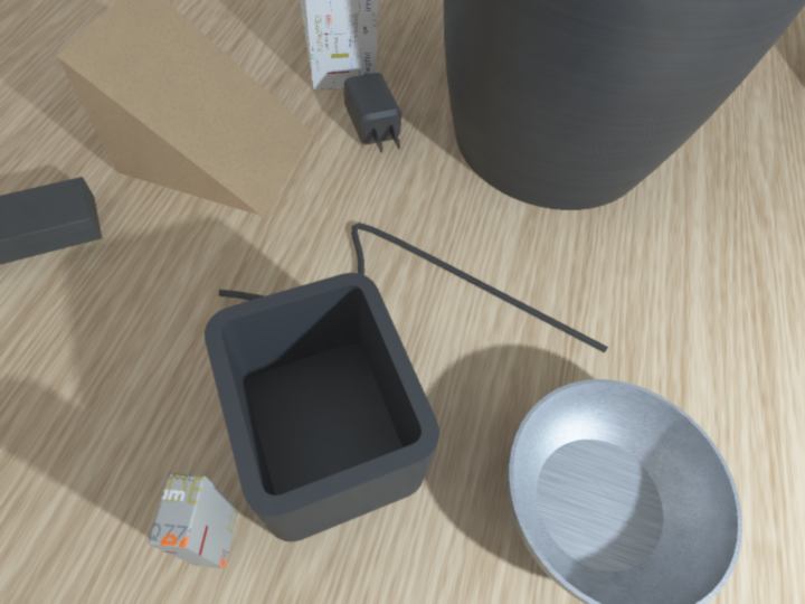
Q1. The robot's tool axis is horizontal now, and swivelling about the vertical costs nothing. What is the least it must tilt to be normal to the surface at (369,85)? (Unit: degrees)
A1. 90 deg

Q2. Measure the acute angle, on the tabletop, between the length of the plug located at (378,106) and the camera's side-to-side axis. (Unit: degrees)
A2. 71 deg

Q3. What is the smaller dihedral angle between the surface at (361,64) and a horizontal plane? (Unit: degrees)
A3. 90 deg

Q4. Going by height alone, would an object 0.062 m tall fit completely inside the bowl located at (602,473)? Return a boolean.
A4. false

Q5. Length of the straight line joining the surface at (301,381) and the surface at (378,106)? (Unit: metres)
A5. 0.200 m

